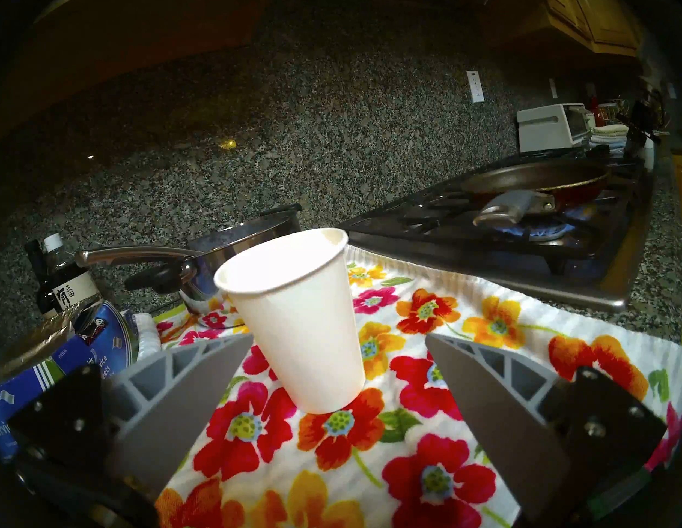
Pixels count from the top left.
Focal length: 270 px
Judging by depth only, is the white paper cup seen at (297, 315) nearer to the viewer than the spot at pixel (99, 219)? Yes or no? yes
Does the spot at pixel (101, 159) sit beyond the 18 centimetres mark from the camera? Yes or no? yes
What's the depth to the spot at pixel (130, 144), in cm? 42.6 centimetres
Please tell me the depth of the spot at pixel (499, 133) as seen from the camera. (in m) 0.941 metres
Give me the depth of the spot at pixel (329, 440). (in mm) 151 millimetres
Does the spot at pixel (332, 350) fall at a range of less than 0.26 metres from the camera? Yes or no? yes
